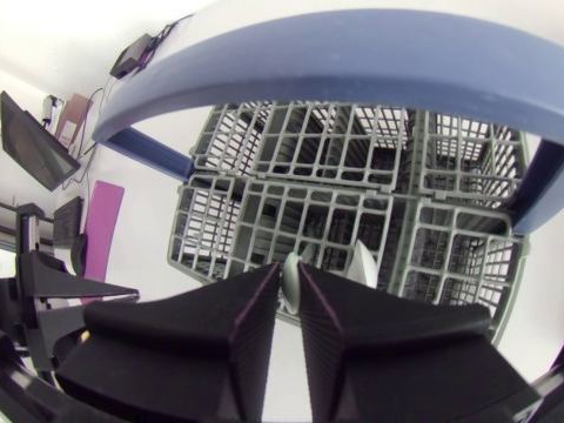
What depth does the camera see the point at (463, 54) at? 2.6 cm
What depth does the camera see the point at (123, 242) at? 47.0 cm
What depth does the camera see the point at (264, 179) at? 15.7 cm
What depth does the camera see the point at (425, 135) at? 11.2 cm
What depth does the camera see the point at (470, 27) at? 2.6 cm
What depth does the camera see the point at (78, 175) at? 81.7 cm
